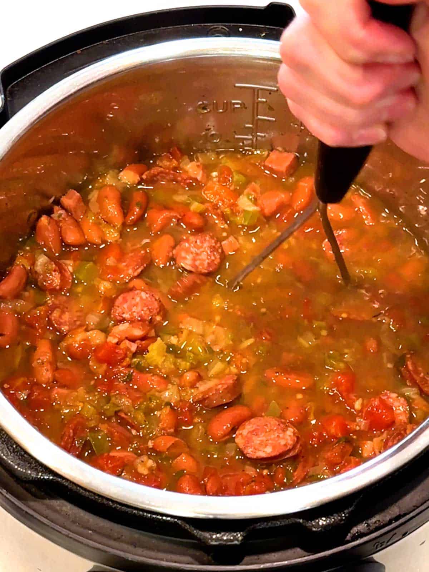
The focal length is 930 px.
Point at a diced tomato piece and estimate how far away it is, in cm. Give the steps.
Pixel: (113, 462)
Endpoints: (92, 464), (135, 459)
Apparent span = √((135 - 92)² + (464 - 459)²) = 43 px
True span ≈ 2.0 cm
Depth = focal length × true span / apparent span = 930 × 2.0 / 43 = 43.3 cm
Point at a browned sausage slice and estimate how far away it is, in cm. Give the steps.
Pixel: (267, 439)
Endpoints: (235, 436), (300, 442)
Apparent span = √((300 - 235)² + (442 - 436)²) = 65 px
True span ≈ 3.0 cm
Depth = focal length × true span / apparent span = 930 × 3.0 / 65 = 42.9 cm
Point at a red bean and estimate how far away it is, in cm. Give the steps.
Pixel: (227, 422)
Endpoints: (208, 435), (248, 407)
Apparent span = √((248 - 208)² + (435 - 407)²) = 49 px
True span ≈ 2.3 cm
Depth = focal length × true span / apparent span = 930 × 2.3 / 49 = 43.7 cm
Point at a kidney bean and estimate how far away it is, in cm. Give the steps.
Pixel: (44, 362)
Endpoints: (43, 384), (44, 339)
Apparent span = √((44 - 43)² + (384 - 339)²) = 45 px
True span ≈ 2.2 cm
Depth = focal length × true span / apparent span = 930 × 2.2 / 45 = 45.5 cm
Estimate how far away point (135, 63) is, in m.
0.472
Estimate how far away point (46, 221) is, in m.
0.491
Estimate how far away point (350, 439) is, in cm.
44.0
